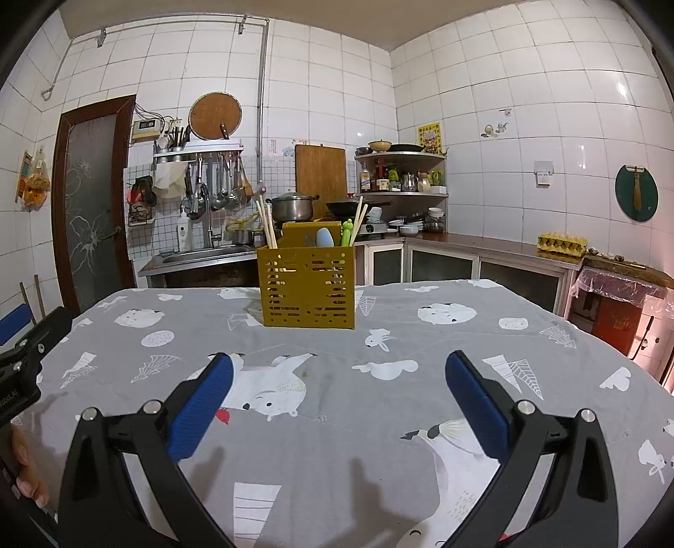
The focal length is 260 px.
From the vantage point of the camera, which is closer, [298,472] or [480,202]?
[298,472]

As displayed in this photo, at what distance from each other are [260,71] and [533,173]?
81.19 inches

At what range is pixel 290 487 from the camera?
141mm

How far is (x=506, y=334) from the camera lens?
1.111ft

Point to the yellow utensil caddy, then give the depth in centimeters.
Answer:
(306,289), 40.3 centimeters

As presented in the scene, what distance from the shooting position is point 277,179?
5.608 ft

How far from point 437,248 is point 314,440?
1.423 metres

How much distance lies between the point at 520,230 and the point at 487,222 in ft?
0.905

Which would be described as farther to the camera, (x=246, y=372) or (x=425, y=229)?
(x=425, y=229)

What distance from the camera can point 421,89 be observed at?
6.016 feet

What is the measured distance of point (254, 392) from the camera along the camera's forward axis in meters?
0.253

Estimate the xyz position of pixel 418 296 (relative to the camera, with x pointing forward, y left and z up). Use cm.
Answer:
(52.5, -16.7, -4.0)

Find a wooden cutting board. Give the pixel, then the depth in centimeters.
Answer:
[321, 177], 186.7 centimeters

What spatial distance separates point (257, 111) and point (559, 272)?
2049 millimetres

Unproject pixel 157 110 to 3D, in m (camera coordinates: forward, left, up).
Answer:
(1.132, 1.189, 1.098)

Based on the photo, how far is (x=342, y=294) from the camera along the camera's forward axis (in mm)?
404

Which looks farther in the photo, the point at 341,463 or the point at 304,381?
the point at 304,381

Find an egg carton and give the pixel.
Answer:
(561, 243)

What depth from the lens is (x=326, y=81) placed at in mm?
1721

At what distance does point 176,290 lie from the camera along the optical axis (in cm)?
59.1
